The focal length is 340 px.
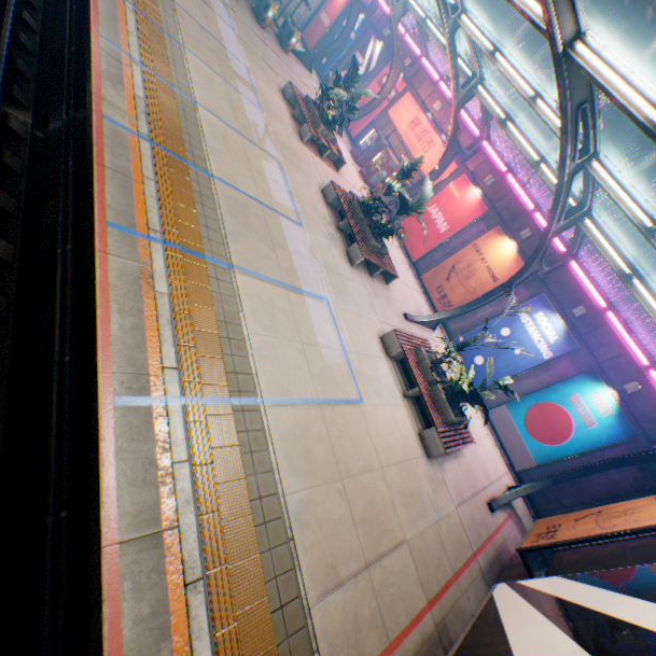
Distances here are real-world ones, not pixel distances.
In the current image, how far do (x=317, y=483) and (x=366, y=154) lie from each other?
20.2 metres

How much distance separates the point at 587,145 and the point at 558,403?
9556 mm

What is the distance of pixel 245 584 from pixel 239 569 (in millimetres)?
188

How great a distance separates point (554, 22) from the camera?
5374mm

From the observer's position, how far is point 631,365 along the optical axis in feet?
40.6

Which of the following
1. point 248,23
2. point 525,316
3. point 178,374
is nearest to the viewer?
point 178,374

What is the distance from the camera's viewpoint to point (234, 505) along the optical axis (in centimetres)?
479

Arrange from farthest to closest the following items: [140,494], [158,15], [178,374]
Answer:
[158,15] > [178,374] > [140,494]

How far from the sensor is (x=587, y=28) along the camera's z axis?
20274 millimetres

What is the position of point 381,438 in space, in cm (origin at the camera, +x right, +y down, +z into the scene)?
(133, 273, 834)

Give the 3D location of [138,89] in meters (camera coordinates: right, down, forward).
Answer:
(-4.39, -5.51, 8.20)

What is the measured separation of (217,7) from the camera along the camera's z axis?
16159 mm

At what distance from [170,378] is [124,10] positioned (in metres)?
10.9

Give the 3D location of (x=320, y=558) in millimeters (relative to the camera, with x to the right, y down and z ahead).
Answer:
(-113, 3644, 5356)

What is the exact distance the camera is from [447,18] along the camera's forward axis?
37.8ft

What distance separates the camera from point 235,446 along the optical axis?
208 inches

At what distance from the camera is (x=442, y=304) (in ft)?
56.7

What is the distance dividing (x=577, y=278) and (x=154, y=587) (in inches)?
613

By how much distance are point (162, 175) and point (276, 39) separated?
2137 cm

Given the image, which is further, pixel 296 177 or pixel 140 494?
pixel 296 177

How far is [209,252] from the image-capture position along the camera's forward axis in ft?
23.5

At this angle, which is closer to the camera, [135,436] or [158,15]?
[135,436]

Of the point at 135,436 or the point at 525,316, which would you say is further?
the point at 525,316
